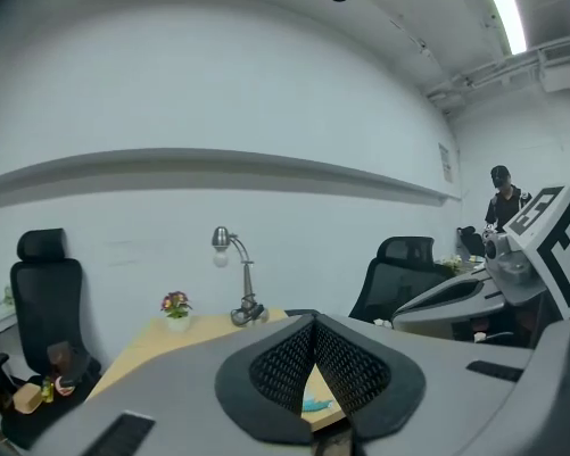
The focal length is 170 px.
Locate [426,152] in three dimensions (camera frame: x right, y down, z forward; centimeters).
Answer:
(152.4, -85.3, 141.3)

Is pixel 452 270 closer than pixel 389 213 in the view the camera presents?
Yes

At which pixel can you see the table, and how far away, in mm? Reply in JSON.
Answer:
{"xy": [179, 340], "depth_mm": 498}

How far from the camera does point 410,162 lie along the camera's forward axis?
1.283 metres

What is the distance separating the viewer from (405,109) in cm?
131.7

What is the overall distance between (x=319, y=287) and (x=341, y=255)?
0.916 ft

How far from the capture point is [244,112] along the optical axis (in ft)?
2.682

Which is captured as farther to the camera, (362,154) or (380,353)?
(362,154)

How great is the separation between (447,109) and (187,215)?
3625mm

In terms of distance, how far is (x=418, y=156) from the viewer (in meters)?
1.342

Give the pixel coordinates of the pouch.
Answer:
[317,405]

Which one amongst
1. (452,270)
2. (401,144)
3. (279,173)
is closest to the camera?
(452,270)

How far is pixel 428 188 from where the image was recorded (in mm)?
1392

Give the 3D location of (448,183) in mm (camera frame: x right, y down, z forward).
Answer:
(2135, -609, 1612)

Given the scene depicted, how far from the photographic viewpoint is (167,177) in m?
0.830

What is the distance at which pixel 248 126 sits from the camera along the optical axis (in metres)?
0.827

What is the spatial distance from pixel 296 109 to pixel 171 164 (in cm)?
77.2

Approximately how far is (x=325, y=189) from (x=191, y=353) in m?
1.162

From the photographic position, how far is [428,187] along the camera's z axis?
1.389 meters
